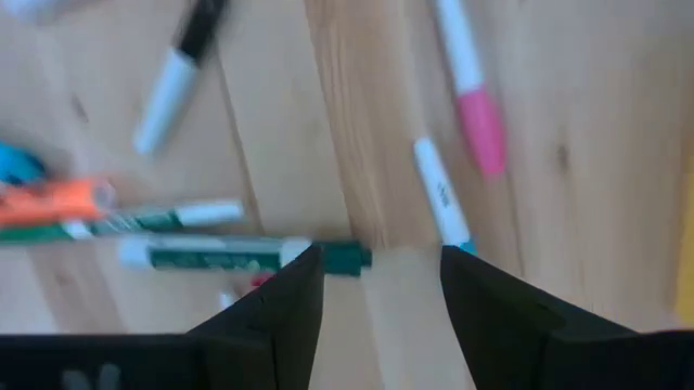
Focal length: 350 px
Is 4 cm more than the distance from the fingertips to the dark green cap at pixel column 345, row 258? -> No
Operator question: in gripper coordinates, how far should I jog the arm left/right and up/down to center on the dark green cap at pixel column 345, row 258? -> Left 1.2 cm and down 2.6 cm
